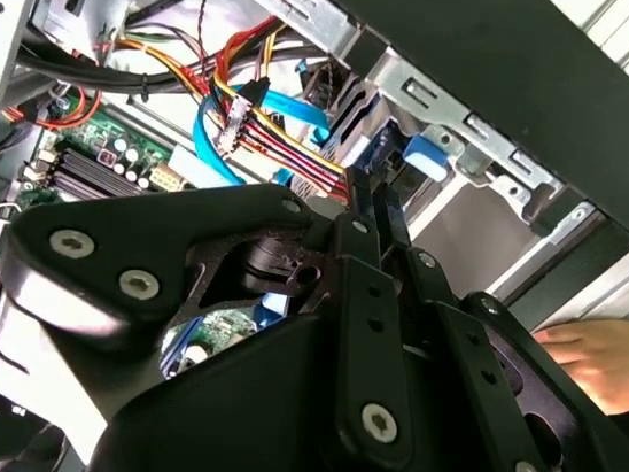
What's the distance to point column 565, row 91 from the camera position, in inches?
About 5.4 inches.
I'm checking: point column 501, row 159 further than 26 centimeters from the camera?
Nope.
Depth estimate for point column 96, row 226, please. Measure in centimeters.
About 7.8 centimeters.
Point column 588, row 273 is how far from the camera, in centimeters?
About 17.3 centimeters.
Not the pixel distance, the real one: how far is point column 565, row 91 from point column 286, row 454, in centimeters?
About 13.5 centimeters.
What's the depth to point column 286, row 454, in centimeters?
About 6.3 centimeters.
